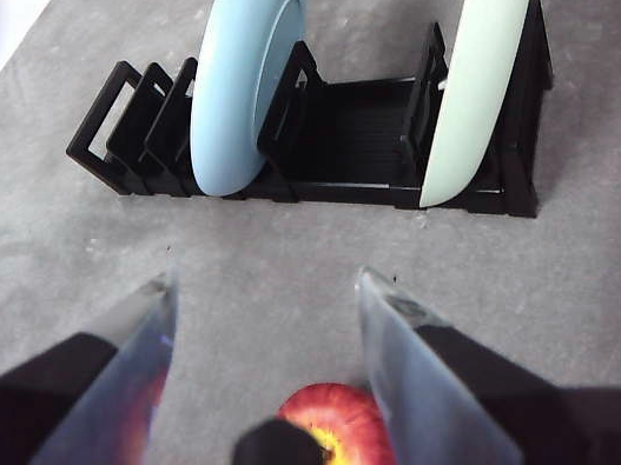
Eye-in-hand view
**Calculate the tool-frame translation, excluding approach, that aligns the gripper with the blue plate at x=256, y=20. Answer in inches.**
Left 0.3 in, up 1.8 in.

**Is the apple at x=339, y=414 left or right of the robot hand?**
Right.

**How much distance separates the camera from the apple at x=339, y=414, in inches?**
10.6 in.

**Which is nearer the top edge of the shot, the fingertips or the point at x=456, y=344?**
The fingertips.

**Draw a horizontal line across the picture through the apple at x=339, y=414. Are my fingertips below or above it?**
Above.

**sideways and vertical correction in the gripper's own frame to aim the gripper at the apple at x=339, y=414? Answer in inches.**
Right 1.4 in, down 5.3 in.

